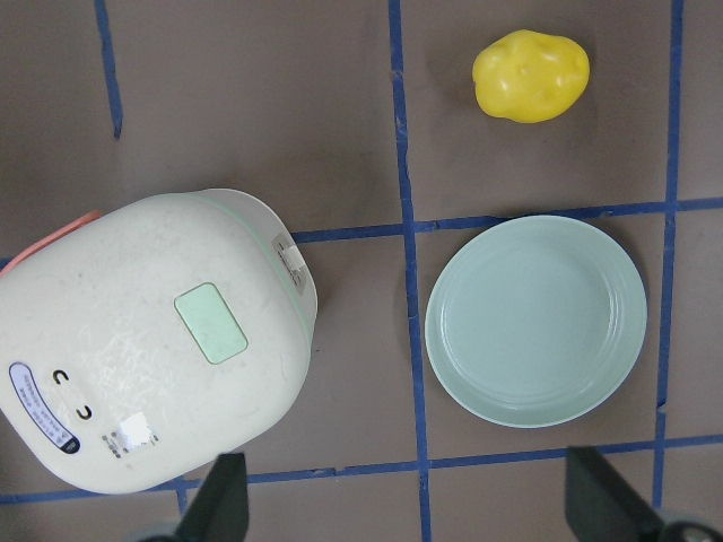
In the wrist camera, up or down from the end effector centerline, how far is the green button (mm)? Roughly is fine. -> Up by 25 millimeters.
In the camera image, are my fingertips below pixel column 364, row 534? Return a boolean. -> False.
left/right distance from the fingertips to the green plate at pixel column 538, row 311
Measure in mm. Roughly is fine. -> Right by 151 millimeters.
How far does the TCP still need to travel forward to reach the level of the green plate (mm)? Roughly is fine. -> Approximately 332 millimeters.
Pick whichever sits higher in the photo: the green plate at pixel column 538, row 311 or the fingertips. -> The green plate at pixel column 538, row 311.
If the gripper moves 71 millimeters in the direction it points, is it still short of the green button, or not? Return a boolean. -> True
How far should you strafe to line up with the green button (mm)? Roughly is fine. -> Left by 105 millimeters.
